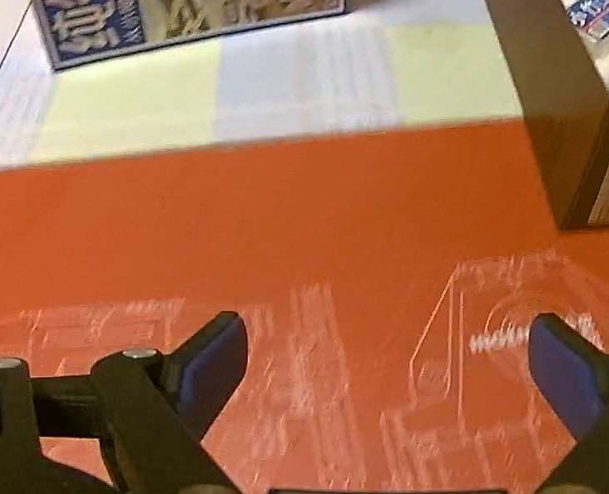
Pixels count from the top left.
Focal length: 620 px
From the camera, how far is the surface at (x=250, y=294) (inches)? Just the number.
14.8

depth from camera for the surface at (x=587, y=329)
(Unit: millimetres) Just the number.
346

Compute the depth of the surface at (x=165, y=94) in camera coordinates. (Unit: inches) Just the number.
19.3

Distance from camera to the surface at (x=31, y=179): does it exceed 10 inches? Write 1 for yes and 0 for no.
1

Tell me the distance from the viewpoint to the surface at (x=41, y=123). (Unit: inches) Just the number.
18.7

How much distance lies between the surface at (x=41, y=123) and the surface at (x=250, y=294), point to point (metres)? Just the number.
0.245

